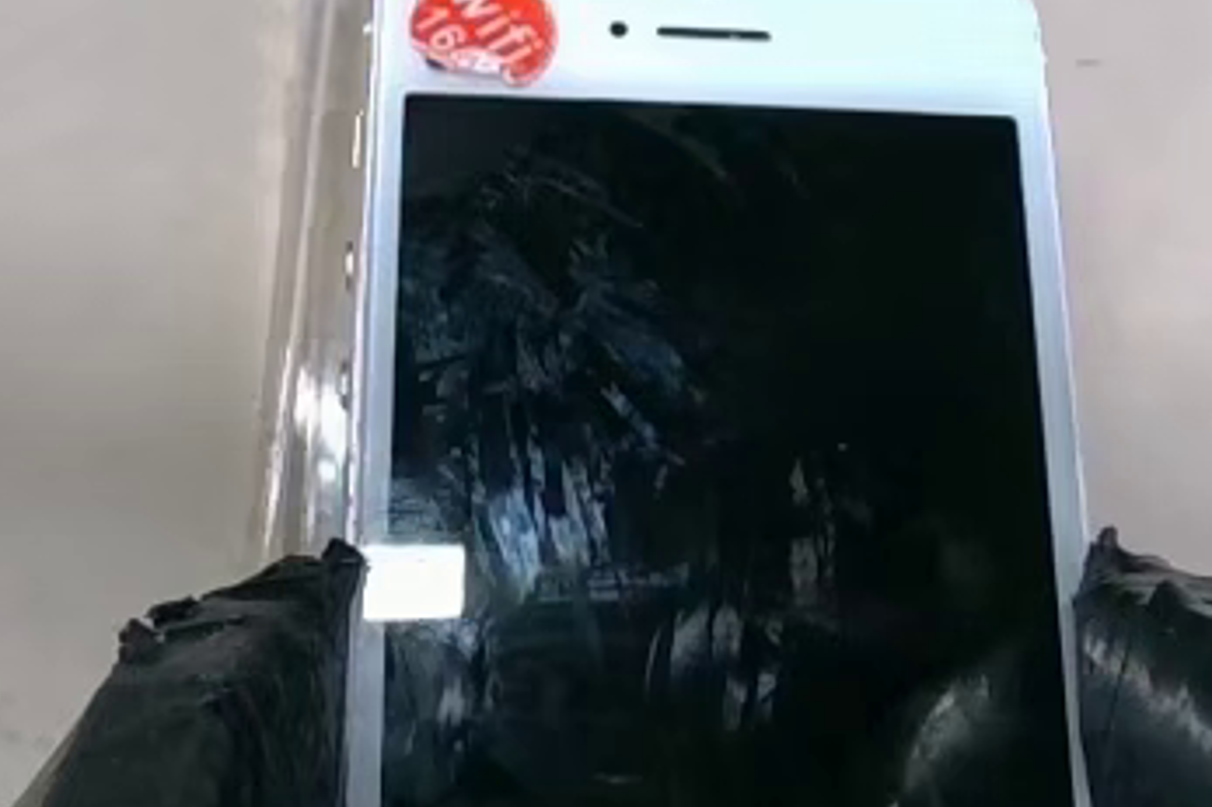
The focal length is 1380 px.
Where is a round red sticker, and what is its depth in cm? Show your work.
Pixel: (483, 19)
Opposite edges: (416, 4), (554, 40)
Size in the image = sqrt((554 - 416)**2 + (40 - 4)**2) = 143 px
Real size ~ 1.2 cm
Depth = focal length * real size / size in the image = 1380 * 1.2 / 143 = 11.6 cm
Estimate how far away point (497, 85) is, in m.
0.11
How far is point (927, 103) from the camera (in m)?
0.11
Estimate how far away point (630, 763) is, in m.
0.10
